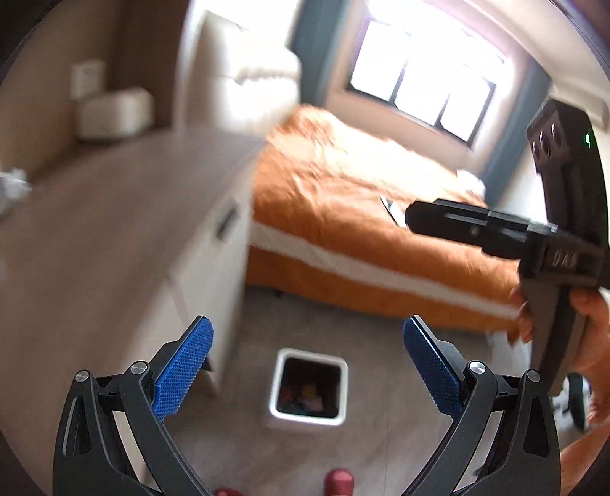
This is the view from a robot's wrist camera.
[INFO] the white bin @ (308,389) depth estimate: 0.63 m.
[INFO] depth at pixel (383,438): 0.71 m.
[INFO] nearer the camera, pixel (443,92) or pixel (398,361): Pixel (398,361).
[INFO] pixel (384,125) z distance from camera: 2.08 m.
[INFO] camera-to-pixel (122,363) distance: 0.10 m.
